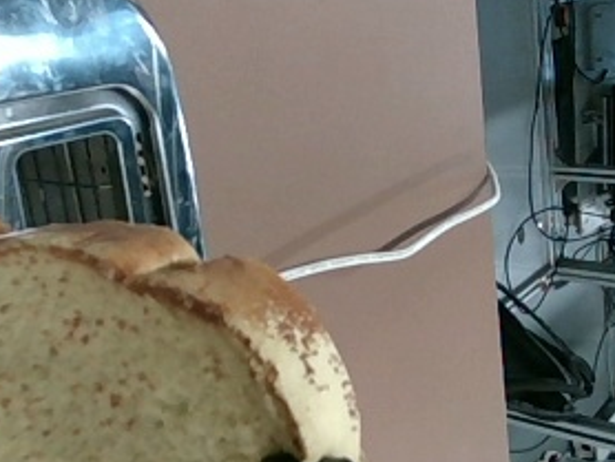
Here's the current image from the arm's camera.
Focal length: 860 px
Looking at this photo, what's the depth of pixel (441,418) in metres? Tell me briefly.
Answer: Pixel (441,418) is at a depth of 0.776m.
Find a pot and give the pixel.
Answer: I can't tell, because I don't see any pot.
